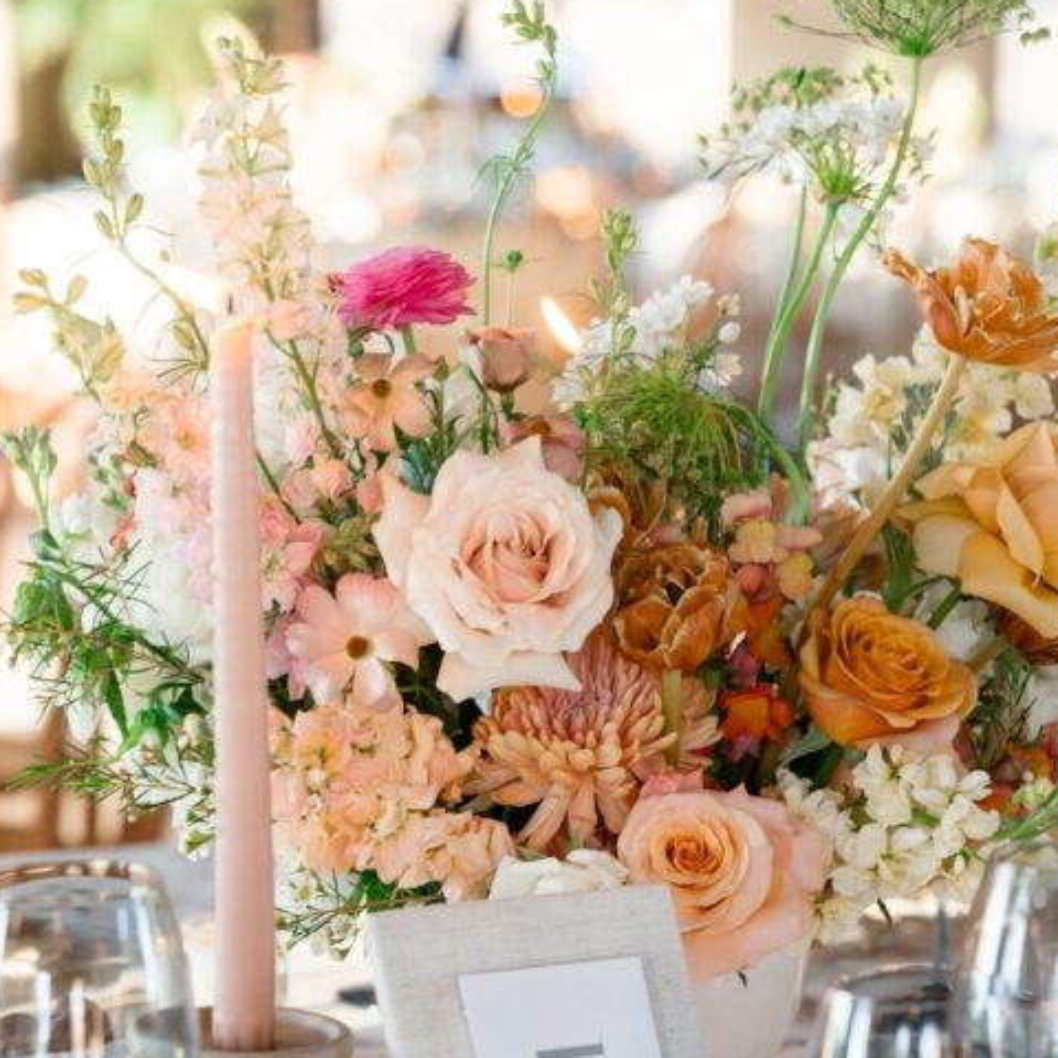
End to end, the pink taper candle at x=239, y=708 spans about 0.25 m.
